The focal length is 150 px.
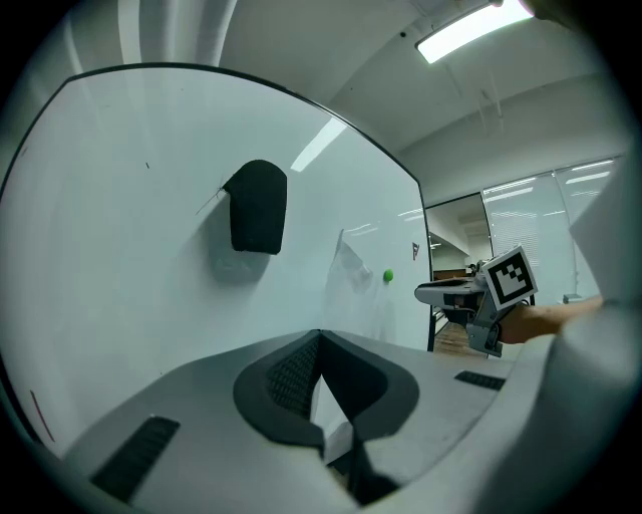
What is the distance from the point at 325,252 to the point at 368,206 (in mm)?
167

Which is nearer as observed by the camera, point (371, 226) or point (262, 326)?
point (262, 326)

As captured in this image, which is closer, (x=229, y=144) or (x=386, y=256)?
(x=229, y=144)

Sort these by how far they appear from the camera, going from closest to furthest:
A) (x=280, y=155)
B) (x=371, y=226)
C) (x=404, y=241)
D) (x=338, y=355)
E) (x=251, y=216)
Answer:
(x=338, y=355) → (x=251, y=216) → (x=280, y=155) → (x=371, y=226) → (x=404, y=241)

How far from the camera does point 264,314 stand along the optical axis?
18.0cm

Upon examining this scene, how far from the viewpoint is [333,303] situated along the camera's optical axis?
0.243m

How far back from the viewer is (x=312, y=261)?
0.748ft

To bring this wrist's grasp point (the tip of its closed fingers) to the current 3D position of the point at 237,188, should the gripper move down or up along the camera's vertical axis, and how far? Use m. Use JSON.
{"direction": "up", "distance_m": 0.125}

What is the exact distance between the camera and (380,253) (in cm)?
33.0

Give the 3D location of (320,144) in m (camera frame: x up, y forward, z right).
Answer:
(0.226, 0.262, -0.001)

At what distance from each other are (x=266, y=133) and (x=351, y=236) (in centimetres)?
23.5

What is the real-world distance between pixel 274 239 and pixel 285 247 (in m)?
0.041

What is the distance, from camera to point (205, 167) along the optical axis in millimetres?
149

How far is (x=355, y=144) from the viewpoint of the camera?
0.331m

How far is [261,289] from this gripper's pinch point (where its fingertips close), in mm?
111

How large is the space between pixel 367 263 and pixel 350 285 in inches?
2.56

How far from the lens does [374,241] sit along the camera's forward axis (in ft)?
1.056

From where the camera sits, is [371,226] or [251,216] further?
[371,226]

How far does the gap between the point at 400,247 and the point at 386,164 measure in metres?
0.268

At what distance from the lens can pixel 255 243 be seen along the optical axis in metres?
0.149

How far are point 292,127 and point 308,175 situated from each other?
0.106 meters

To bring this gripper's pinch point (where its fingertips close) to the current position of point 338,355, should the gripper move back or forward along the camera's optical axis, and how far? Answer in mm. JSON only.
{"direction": "back", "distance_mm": 28}

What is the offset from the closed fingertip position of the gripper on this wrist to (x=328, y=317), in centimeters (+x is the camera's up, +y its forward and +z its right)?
(-4.5, 12.5, 0.4)

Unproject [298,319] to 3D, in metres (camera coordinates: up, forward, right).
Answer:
(-0.090, 0.206, -0.032)

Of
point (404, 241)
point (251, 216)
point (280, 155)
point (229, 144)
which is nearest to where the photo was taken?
point (251, 216)

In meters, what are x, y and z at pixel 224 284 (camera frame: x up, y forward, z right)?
(-0.032, 0.157, -0.113)

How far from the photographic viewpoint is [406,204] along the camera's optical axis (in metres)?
0.454
